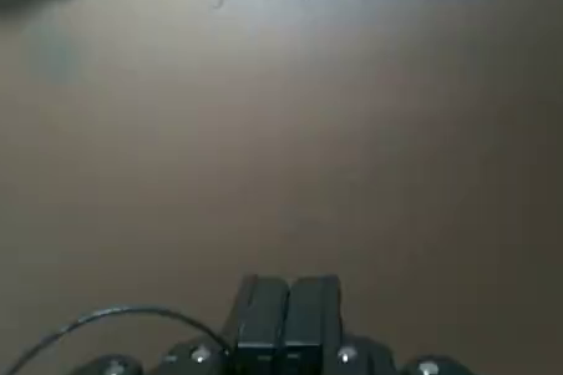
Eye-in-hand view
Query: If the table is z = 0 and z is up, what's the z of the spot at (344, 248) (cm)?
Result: ~0.0 cm
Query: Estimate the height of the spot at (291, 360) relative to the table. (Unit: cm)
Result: ~25.7 cm
